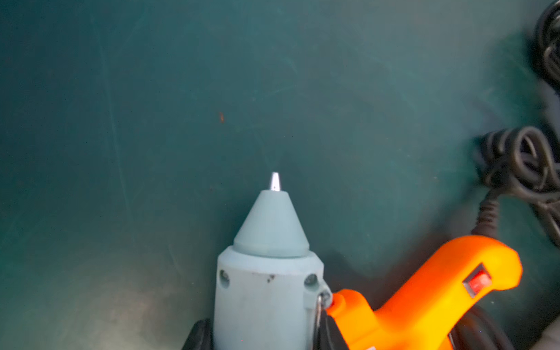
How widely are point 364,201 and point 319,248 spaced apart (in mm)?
33

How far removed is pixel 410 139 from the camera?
12.7 cm

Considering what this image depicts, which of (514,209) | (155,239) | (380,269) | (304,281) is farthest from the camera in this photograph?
(514,209)

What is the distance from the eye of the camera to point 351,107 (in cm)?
12.1

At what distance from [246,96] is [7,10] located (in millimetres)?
100

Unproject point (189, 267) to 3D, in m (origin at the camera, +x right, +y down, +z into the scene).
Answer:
(-0.041, 0.039, 0.100)

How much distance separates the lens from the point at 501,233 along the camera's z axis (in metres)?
0.137

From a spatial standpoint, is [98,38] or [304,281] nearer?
[304,281]

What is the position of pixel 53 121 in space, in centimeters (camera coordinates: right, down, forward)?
(-9.4, -2.1, 9.2)

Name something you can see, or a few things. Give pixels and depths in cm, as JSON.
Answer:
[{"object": "orange glue gun", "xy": [419, 307], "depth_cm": 10.3}]

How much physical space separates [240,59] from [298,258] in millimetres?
88

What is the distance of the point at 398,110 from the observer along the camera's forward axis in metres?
0.127

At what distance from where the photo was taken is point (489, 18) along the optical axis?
143 mm

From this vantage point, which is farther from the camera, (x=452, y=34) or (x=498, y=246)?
(x=452, y=34)

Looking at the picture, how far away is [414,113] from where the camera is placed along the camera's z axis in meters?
0.129

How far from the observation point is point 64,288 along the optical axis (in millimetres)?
89

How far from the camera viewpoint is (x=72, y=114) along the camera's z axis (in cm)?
9.4

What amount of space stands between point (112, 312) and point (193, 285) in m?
0.034
